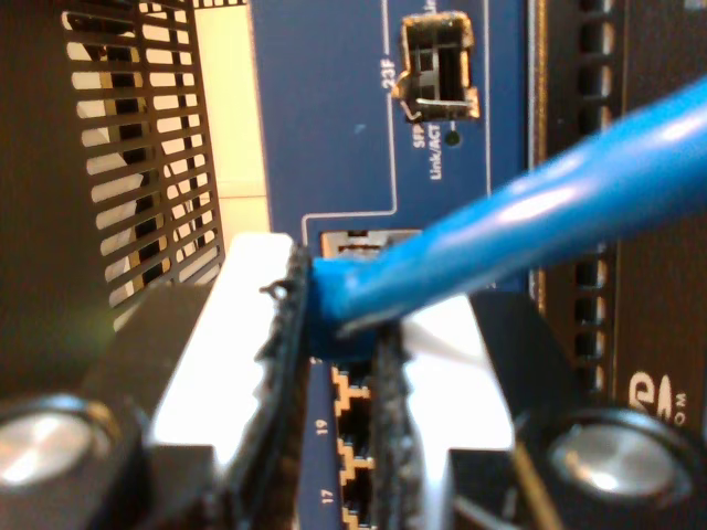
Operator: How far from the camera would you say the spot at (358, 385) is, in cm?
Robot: 12.2 centimetres.
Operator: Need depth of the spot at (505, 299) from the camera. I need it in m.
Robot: 0.093 metres.
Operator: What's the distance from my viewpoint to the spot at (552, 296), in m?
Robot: 0.105 metres.
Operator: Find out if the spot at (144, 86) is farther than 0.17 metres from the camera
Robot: Yep.
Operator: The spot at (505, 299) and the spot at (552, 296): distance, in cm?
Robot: 1.6 centimetres.
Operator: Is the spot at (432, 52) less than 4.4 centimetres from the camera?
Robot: Nope.
